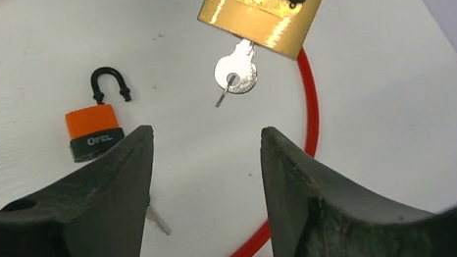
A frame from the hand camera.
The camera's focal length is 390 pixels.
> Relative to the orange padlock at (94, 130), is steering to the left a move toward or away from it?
toward
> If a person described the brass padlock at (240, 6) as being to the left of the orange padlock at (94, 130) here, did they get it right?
no
